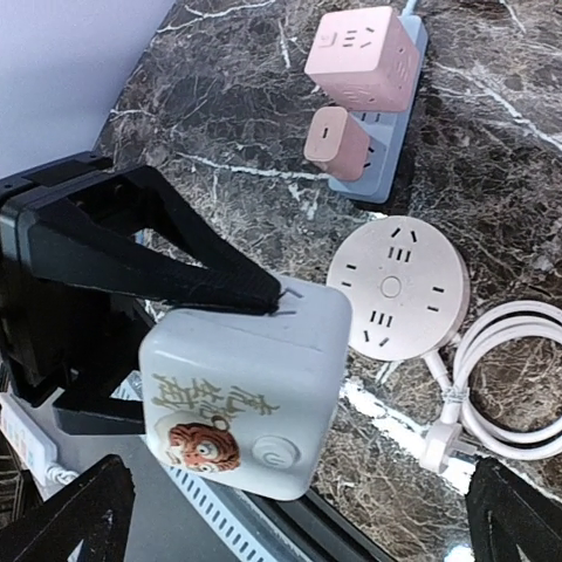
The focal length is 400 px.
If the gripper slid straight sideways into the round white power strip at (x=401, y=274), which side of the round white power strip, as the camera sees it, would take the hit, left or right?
Left.
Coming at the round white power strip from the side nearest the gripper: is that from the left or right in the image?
Left.
